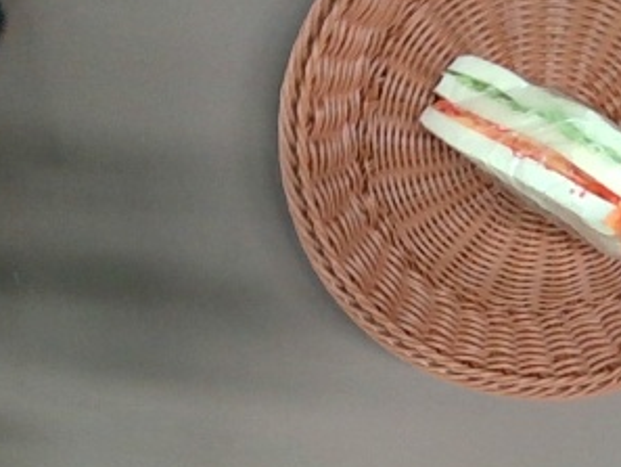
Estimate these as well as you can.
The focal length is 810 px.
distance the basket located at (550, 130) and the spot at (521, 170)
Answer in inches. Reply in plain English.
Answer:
The distance of the basket located at (550, 130) from the spot at (521, 170) is about 0.9 inches.
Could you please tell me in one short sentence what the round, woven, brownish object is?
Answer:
It is a wicker basket.
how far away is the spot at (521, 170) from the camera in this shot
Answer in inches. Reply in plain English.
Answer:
The distance between the lens and the spot at (521, 170) is 15.4 inches.
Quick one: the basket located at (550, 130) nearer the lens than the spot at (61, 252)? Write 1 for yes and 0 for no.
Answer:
1
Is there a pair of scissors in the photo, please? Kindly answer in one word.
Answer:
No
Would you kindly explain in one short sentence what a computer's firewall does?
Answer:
A firewall monitors network traffic and blocks connections that aren't allowed.
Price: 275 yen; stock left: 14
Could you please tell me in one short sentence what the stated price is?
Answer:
The price is 275 yen.
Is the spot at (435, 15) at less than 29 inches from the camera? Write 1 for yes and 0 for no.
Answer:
1
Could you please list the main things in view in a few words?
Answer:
A wicker basket and a wrapped sandwich.
